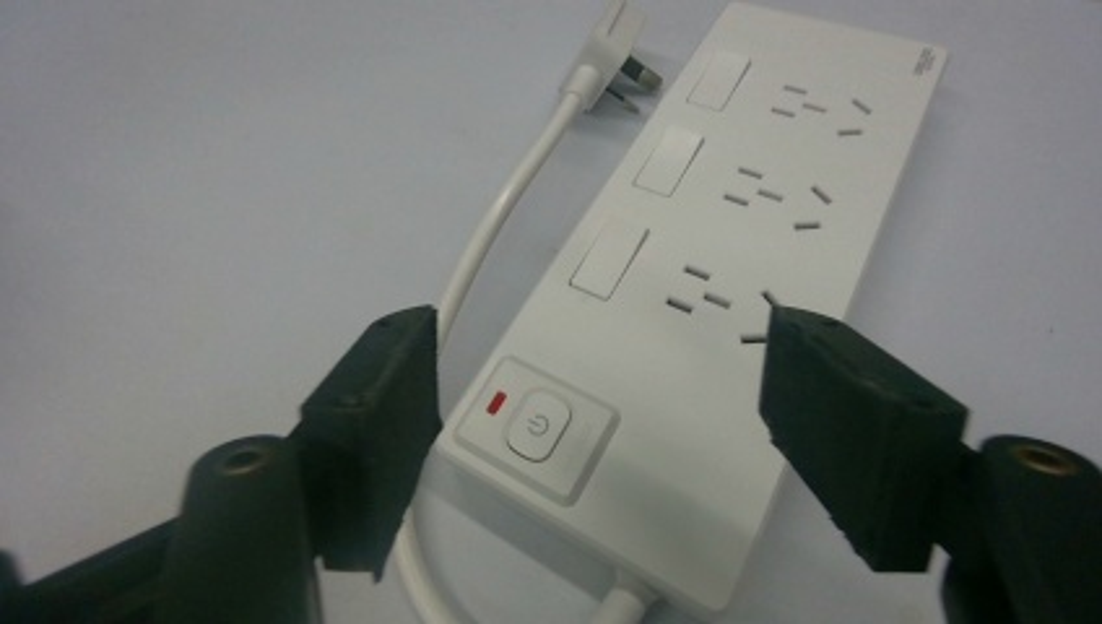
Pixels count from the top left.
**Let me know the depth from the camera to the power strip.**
Close to 17.3 cm.

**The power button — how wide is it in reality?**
That'd be about 1.3 cm.

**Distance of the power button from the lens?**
The depth is 15.1 cm.

